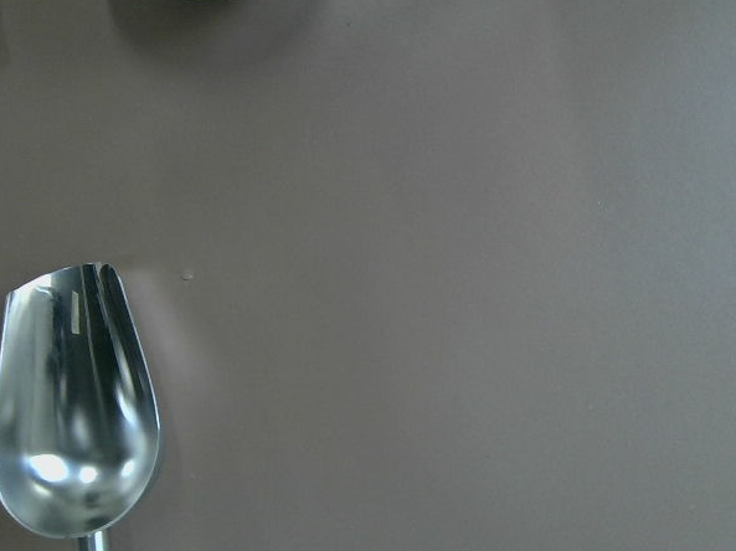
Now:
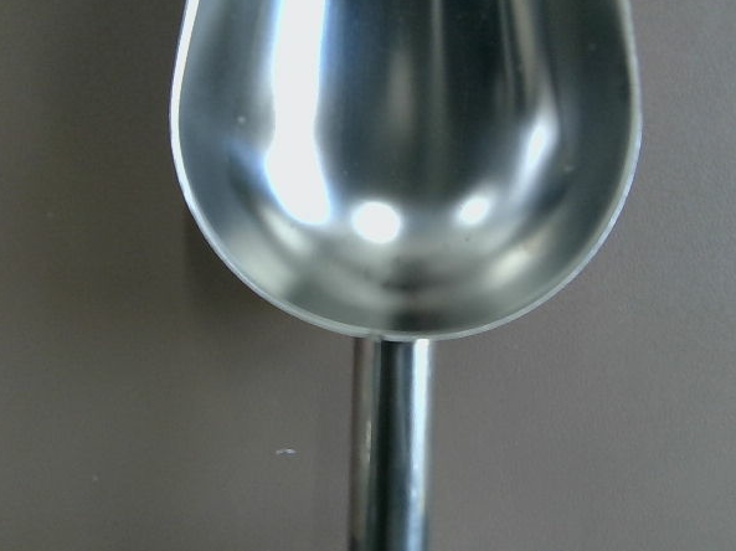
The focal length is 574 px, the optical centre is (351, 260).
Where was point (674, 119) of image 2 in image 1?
[230, 393]
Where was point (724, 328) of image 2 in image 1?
[282, 486]
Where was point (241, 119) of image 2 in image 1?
[24, 445]
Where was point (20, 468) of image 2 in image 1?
out of view
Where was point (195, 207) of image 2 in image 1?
[2, 491]
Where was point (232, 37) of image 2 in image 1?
[16, 412]
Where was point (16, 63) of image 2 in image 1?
out of view
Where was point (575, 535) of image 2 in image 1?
out of view
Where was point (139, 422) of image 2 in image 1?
out of view
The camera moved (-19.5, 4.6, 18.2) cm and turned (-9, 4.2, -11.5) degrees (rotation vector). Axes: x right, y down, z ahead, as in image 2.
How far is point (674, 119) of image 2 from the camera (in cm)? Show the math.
Match in image 1: (230, 393)
Lens distortion: small
Without the rotation = (230, 393) rotated by (9, -4.2, 11.5) degrees = (173, 272)
Parallax in x = 173 − 674 = -501 px
Pixels from centre = 173 − 351 = -178 px
Depth = (focal length × move right − pixels from centre × move ahead) ÷ parallax = (574 × (-19.5) − (-178) × 18.2) ÷ (-501) = (-11193 − (-3239.6)) ÷ (-501) = -7953.4 ÷ (-501) = 15.9 cm
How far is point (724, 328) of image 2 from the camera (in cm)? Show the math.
Match in image 1: (282, 486)
Lens distortion: small
Without the rotation = (282, 486) rotated by (9, -4.2, 11.5) degrees = (209, 369)
Parallax in x = 209 − 724 = -515 px
Pixels from centre = 209 − 351 = -142 px
Depth = (focal length × move right − pixels from centre × move ahead) ÷ parallax = (574 × (-19.5) − (-142) × 18.2) ÷ (-515) = (-11193 − (-2584.4)) ÷ (-515) = -8608.6 ÷ (-515) = 16.7 cm
